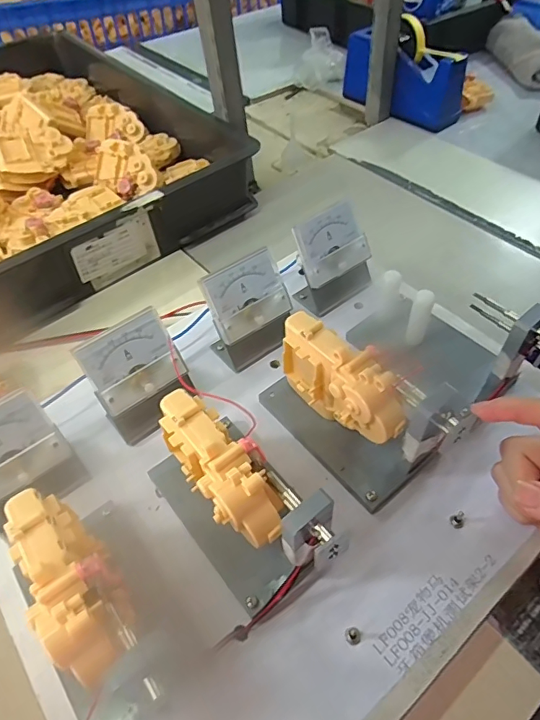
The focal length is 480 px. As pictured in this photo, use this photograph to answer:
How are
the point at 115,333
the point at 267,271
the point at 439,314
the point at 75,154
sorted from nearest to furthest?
the point at 115,333 < the point at 267,271 < the point at 439,314 < the point at 75,154

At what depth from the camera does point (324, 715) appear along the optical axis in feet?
0.84

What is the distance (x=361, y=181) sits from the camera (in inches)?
25.46

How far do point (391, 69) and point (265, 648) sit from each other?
80.5 centimetres

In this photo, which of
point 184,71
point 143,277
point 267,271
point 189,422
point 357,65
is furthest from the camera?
point 184,71

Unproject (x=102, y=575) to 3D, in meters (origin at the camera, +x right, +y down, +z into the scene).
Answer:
(-0.081, 0.105, 0.232)

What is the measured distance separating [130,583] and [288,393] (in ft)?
0.55

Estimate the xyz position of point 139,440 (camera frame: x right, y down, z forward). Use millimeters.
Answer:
(-98, 60, 359)

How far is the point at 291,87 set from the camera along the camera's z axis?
0.89 meters

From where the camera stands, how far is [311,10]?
1004mm

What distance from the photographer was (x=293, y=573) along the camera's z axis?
0.952 ft

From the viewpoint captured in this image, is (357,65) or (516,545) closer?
(516,545)

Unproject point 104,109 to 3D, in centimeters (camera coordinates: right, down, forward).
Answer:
(-25.1, -38.0, 72.6)

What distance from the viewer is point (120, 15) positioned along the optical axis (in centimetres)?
113.5

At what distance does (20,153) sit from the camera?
0.64 metres

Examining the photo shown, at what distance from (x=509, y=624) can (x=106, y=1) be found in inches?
54.86

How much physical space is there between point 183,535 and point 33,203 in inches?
20.18

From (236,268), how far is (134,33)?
3.731 ft

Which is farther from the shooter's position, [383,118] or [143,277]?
[383,118]

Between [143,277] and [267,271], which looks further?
[143,277]

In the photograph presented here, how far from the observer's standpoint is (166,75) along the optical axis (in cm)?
94.3

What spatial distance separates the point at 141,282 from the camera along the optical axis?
570 millimetres

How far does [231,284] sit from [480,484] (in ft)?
0.75
